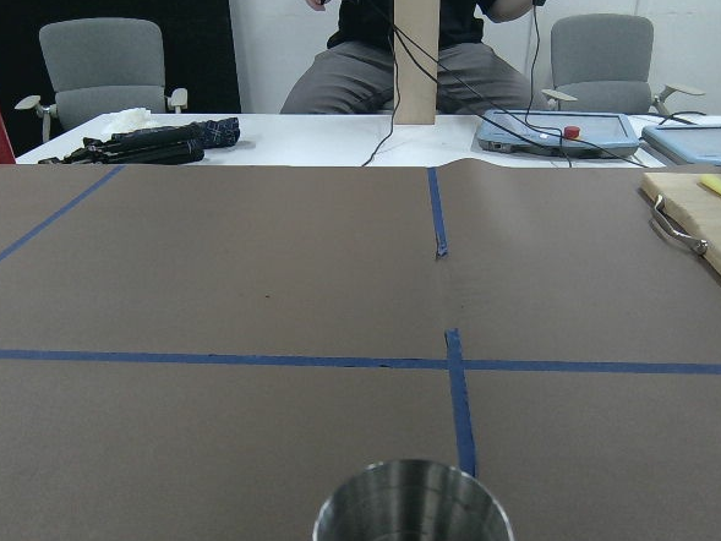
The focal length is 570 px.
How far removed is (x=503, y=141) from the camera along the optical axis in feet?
3.59

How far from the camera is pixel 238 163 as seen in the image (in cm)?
107.9

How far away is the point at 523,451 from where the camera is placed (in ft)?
1.02

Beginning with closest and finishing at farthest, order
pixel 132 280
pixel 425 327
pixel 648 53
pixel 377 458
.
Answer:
pixel 377 458, pixel 425 327, pixel 132 280, pixel 648 53

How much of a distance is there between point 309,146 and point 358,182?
0.52 m

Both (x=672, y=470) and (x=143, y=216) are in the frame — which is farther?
(x=143, y=216)

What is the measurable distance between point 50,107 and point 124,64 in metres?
0.33

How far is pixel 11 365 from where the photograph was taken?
390 millimetres

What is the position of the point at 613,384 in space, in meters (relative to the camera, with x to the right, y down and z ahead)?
(0.161, 0.073, 0.356)

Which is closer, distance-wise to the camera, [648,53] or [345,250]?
[345,250]

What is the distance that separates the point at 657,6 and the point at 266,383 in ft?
8.57

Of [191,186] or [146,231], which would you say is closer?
[146,231]

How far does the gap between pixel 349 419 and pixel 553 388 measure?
13.1 cm

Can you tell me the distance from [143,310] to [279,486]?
0.706 ft

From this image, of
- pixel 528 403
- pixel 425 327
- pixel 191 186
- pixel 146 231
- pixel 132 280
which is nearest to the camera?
pixel 528 403

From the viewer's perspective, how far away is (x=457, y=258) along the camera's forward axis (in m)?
0.51

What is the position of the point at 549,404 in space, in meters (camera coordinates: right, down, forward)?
(0.115, 0.082, 0.342)

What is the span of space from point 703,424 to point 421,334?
182 mm

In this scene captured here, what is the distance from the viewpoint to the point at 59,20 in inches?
89.03

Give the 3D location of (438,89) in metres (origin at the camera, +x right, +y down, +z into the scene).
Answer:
(0.212, -0.487, 1.542)

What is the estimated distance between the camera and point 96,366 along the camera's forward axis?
1.269 ft

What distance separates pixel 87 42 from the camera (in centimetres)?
218.8

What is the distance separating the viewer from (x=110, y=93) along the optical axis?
2.26 m
